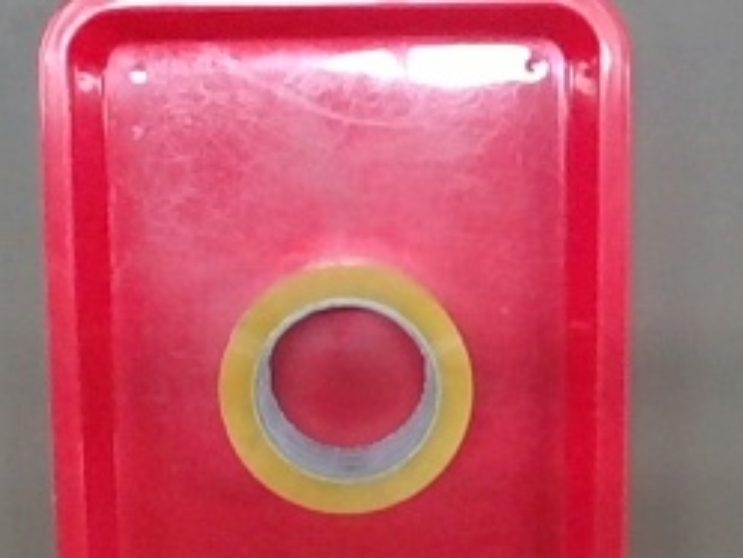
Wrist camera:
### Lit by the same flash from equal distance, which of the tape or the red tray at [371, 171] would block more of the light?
the red tray

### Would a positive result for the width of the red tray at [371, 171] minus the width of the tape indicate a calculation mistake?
no

